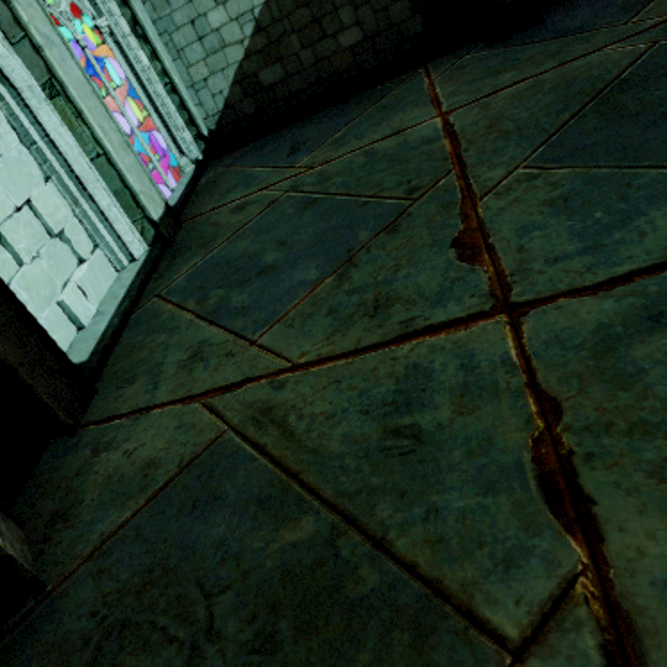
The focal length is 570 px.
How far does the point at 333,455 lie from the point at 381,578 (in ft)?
2.89

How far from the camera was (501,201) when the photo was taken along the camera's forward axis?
16.9ft

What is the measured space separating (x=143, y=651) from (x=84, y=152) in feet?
19.4

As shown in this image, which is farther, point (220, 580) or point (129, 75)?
point (129, 75)

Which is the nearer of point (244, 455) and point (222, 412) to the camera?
point (244, 455)

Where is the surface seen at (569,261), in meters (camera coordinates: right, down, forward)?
(1.60, -0.51, 4.23)

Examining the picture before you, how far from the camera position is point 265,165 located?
8.62 meters

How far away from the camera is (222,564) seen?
3367 mm

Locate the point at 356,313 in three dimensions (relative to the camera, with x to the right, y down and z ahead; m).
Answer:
(0.16, -0.17, 4.74)

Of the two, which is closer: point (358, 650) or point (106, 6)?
point (358, 650)

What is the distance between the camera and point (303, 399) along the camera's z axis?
13.8 ft

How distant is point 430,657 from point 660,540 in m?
1.08

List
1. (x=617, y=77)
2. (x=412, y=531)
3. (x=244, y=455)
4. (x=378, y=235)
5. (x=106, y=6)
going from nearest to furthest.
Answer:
(x=412, y=531)
(x=244, y=455)
(x=378, y=235)
(x=617, y=77)
(x=106, y=6)

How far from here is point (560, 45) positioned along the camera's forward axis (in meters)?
7.30

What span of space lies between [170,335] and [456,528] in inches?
144

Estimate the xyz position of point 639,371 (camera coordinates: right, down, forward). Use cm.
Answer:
(159, 19, 334)

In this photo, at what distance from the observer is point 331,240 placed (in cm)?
587

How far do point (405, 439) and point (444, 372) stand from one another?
0.56 meters

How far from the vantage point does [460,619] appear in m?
2.70

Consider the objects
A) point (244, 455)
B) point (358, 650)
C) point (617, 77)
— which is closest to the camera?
point (358, 650)

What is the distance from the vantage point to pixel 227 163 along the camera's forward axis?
956 cm

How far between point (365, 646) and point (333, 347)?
221cm

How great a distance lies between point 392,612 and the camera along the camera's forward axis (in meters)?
2.82
